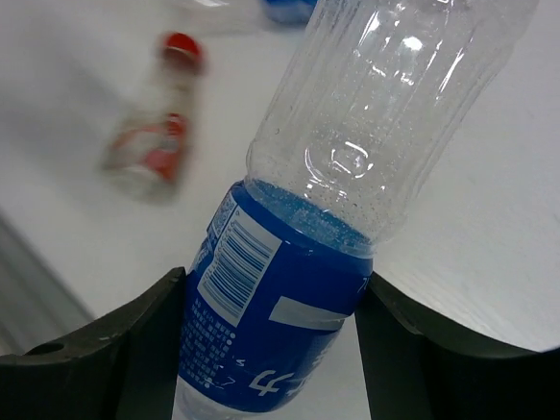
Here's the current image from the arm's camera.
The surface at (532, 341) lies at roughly 9.3 inches from the camera.
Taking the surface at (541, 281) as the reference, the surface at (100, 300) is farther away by 3.0 inches.
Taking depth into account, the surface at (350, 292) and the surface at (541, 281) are 8.0 inches apart.
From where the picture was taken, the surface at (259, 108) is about 13.1 inches away.
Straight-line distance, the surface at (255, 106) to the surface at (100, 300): 8.5 inches.
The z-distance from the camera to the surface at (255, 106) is 13.1 inches.
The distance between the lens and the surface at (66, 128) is 15.1 inches.
